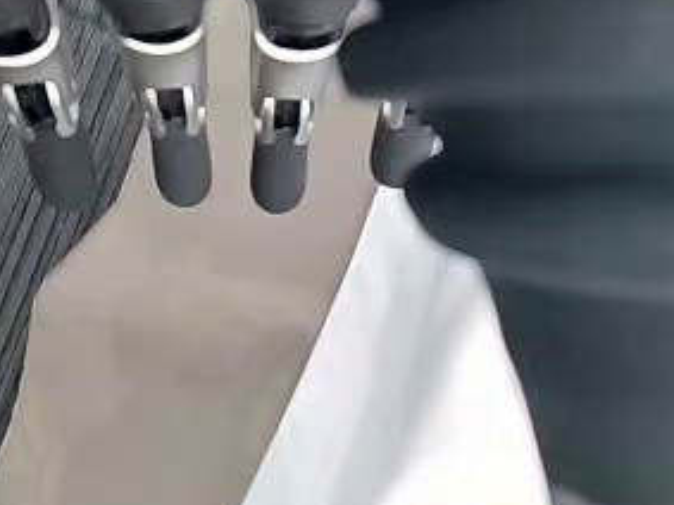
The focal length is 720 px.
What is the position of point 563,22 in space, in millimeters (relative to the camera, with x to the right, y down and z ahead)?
(16, -16, 54)

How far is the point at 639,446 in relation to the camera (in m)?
0.07

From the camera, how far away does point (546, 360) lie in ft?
0.23

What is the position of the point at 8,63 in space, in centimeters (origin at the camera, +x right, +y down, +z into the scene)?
(-5.6, -3.2, 11.6)

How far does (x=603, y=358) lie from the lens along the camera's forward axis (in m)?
0.06

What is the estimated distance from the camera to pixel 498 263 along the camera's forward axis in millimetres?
65

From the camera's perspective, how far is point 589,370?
0.07 meters

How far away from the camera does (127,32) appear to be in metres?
0.13

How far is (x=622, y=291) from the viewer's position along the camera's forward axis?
0.06 m

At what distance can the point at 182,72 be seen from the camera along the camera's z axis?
0.15m

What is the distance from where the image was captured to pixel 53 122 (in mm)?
135
